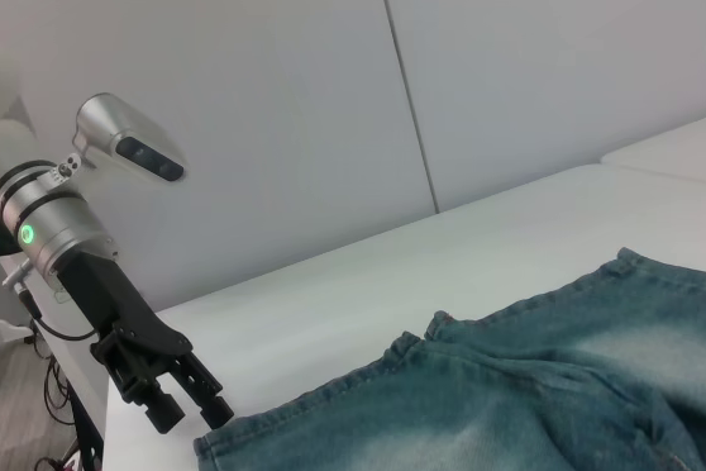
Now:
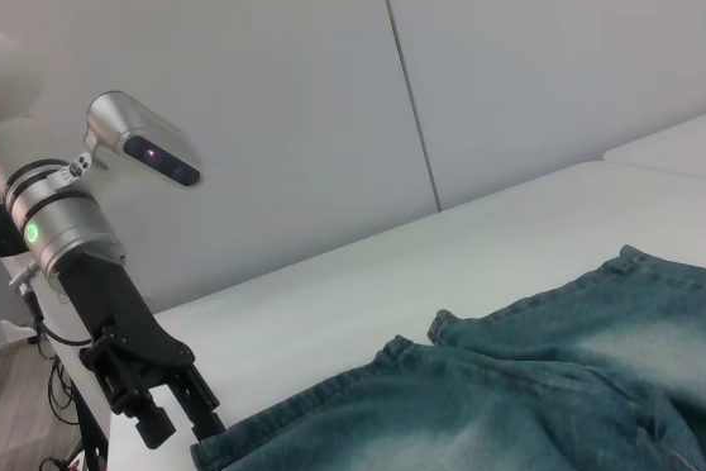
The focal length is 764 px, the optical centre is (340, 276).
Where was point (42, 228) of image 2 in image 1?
[37, 229]
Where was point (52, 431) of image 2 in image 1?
[48, 431]
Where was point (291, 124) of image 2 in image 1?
[290, 125]
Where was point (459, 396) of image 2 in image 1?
[456, 398]
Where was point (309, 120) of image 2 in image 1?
[307, 121]
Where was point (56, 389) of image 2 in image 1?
[52, 389]
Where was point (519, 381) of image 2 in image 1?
[516, 383]
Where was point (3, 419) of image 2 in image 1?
out of view
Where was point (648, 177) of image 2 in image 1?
[646, 181]
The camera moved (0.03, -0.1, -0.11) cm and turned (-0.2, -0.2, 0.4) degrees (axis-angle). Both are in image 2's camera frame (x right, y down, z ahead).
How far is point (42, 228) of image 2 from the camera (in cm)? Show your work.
Same point in image 1: (37, 229)
Lens distortion: small
Corrected for the turn = (37, 229) rotated by (0.2, 0.2, -0.4) degrees = (40, 228)
Parallax in x = 40 - 42 = -2 px, too small to triangulate
Depth ≈ 53.7 cm
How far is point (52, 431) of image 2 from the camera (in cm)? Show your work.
Same point in image 1: (48, 431)
Lens distortion: small
Corrected for the turn = (48, 431) rotated by (0.2, 0.2, -0.4) degrees = (52, 430)
Parallax in y = 430 - 431 = -1 px, too small to triangulate
Depth ≈ 244.6 cm
